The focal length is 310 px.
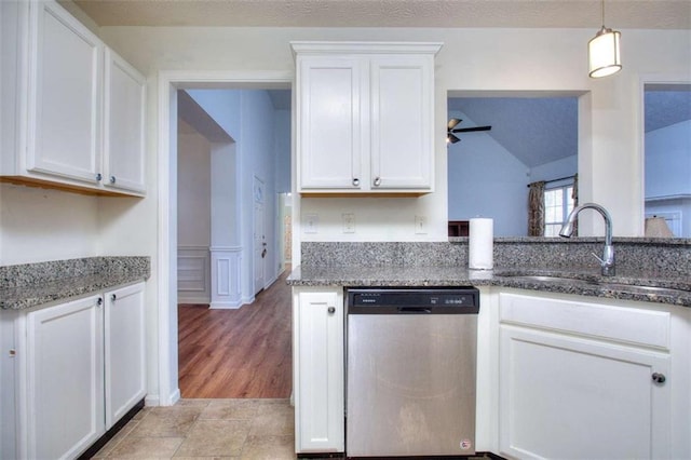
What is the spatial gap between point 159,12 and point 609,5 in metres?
2.68

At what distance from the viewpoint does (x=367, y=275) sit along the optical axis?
1.54 meters

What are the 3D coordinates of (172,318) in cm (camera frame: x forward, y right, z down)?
(202, -113, 58)

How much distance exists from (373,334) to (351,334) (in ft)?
0.32

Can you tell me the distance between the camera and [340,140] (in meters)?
1.70

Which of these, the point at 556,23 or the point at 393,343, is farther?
the point at 556,23

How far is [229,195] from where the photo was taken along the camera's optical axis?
14.5 feet

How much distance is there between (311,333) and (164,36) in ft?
6.83

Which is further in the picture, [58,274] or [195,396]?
[195,396]

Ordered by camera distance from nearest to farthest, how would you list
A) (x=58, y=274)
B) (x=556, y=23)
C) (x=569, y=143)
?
1. (x=58, y=274)
2. (x=556, y=23)
3. (x=569, y=143)

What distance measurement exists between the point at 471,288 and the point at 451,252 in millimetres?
581

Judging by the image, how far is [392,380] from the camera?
4.62ft

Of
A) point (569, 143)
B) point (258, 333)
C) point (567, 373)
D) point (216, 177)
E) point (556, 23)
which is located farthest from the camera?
point (569, 143)

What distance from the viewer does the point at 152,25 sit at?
78.0 inches

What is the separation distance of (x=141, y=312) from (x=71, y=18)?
154cm

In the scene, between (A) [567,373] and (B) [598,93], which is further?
(B) [598,93]

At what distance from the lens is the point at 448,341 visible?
4.62ft

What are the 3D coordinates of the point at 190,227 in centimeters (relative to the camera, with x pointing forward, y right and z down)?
(463, -233, -4)

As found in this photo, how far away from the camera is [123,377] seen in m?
1.71

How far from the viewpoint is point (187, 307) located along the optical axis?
4367 mm

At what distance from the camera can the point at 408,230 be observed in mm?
2023

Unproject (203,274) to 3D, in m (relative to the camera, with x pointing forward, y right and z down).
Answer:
(4.50, -2.07, 0.65)

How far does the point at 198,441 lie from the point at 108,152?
161 centimetres
